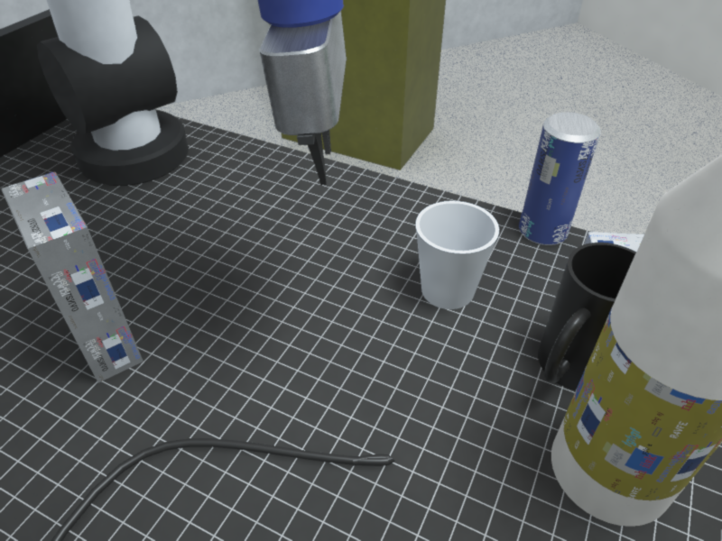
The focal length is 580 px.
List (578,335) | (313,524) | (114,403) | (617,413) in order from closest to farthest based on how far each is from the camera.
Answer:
(617,413), (313,524), (578,335), (114,403)

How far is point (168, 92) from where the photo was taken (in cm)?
68.7

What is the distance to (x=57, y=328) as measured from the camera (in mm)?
542

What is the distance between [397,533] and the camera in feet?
1.329

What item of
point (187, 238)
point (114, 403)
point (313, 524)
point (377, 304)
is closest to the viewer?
point (313, 524)

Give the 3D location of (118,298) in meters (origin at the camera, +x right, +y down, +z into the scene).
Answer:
(-0.238, 0.027, 0.571)

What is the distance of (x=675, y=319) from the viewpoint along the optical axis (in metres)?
0.285

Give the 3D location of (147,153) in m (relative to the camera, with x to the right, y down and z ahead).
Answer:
(-0.256, -0.140, 0.696)

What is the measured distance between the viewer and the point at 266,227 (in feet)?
2.132

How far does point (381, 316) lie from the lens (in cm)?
55.3

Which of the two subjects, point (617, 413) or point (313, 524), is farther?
point (313, 524)

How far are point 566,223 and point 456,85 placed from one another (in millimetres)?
2376

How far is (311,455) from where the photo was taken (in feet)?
1.448

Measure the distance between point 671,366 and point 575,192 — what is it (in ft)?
1.017

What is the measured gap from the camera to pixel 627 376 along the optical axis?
0.328 meters

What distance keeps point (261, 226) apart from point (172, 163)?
16.5 centimetres

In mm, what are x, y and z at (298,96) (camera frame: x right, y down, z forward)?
(-34, -95, 316)

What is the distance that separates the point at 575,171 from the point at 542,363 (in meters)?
0.190

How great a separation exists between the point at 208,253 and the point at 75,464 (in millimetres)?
248

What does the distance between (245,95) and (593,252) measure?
251.8 centimetres

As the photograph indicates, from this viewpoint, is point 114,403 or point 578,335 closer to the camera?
point 578,335

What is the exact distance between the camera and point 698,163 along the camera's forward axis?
2.312 metres
